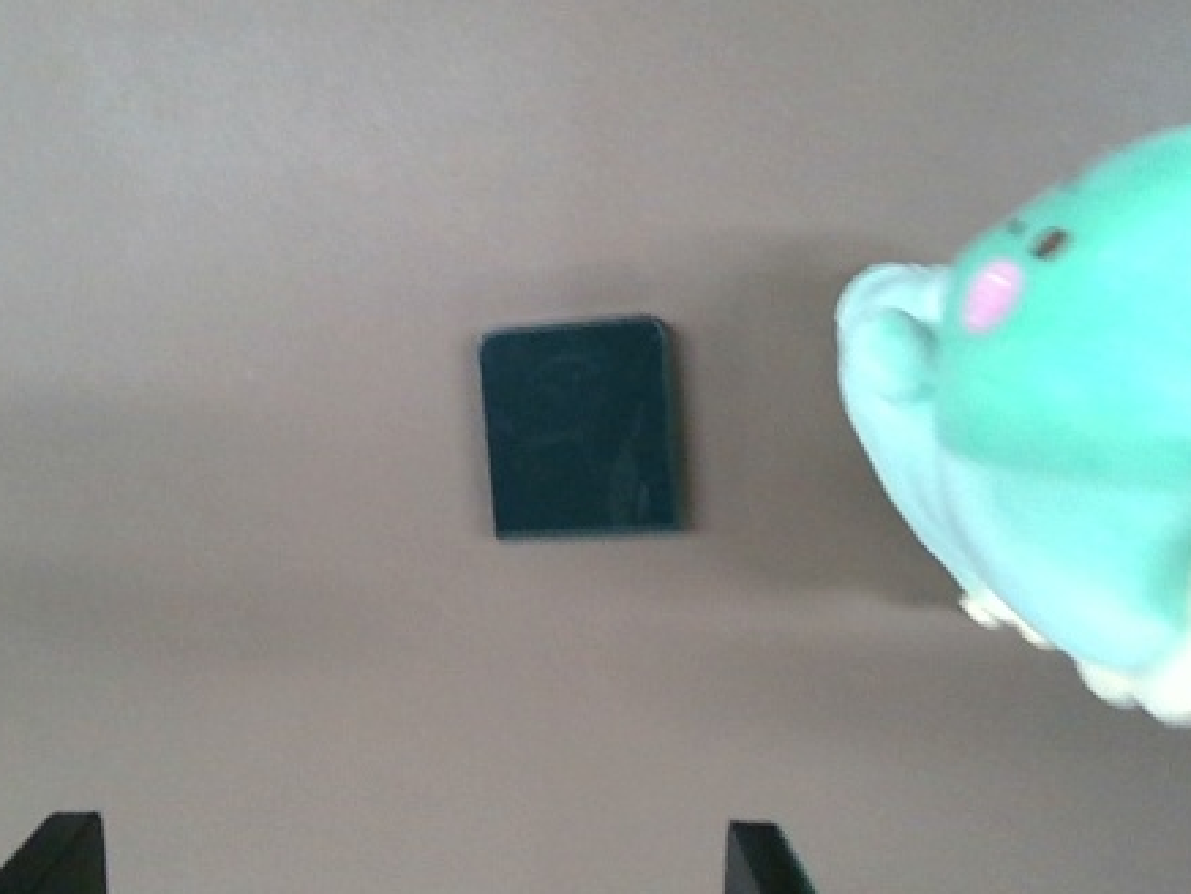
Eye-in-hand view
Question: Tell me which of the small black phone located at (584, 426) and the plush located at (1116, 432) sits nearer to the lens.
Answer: The plush.

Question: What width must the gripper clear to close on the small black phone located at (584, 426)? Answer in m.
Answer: About 0.08 metres.

